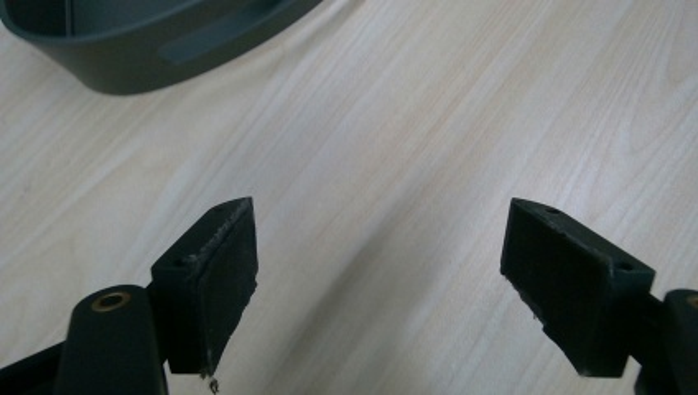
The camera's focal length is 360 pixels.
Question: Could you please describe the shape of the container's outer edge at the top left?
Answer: Its outer edge is curved, with a rounded corner.

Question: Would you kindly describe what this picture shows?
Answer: A gripper's two black fingers are held open above a pale wood-grain surface, with part of a dark container visible at the top left.

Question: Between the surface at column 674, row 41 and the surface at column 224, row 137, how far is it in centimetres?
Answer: about 22.8 cm

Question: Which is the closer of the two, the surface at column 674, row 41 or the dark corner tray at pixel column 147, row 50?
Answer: the dark corner tray at pixel column 147, row 50

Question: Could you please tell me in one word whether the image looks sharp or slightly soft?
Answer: Soft

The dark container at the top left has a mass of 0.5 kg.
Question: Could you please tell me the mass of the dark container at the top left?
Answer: The dark container has a mass of 0.5 kg.

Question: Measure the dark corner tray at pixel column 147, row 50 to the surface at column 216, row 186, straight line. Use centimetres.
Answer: about 6.3 cm

